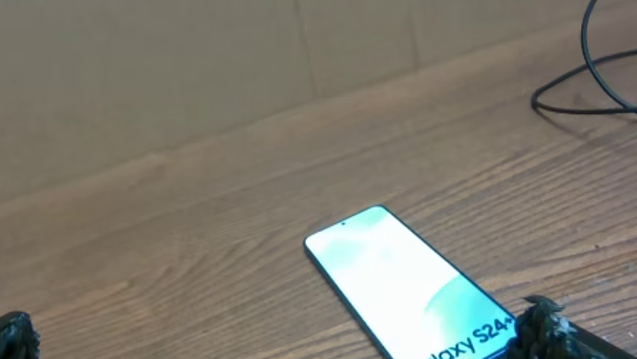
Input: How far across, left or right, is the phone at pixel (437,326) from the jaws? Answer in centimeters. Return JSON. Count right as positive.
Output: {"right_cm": 10.5}
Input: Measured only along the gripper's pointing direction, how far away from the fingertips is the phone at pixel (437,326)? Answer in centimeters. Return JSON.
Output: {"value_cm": 13.7}
